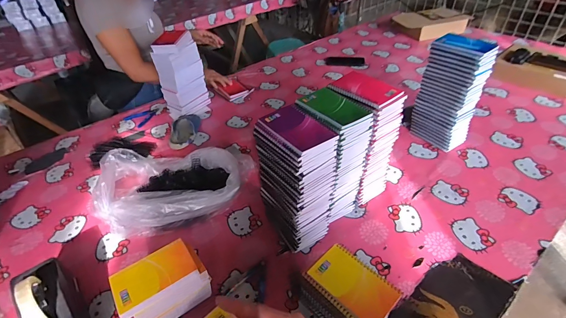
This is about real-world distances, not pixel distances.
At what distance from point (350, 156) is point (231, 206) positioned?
1.141ft

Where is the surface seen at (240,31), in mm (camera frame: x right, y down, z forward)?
(-352, -1070, 2564)

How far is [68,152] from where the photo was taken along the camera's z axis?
101.4 cm

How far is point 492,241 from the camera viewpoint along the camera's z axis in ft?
2.221

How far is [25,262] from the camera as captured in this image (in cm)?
69.5

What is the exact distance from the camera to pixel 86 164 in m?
0.946

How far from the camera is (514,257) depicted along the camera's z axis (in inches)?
25.52

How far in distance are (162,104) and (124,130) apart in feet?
0.608

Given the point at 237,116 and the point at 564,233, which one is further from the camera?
the point at 564,233

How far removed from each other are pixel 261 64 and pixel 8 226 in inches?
43.17

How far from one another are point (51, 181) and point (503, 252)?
119.2 centimetres

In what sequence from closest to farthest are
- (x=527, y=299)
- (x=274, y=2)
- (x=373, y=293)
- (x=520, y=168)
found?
(x=373, y=293) < (x=520, y=168) < (x=527, y=299) < (x=274, y=2)

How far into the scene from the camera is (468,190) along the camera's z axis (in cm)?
78.8

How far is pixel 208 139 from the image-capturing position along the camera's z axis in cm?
102.3

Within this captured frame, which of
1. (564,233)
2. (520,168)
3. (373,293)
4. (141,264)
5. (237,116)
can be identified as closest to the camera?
(373,293)

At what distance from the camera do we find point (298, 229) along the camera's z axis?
24.33 inches

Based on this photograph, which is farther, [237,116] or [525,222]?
[237,116]

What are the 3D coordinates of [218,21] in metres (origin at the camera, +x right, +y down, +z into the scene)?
(-0.475, -1.021, 2.274)

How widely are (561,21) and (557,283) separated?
130.4 centimetres

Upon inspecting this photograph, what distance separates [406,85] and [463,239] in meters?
0.741

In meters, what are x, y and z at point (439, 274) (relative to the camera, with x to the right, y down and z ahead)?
(0.315, 0.234, 0.620)

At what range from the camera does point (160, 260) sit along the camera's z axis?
548mm

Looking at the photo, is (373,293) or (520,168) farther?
(520,168)
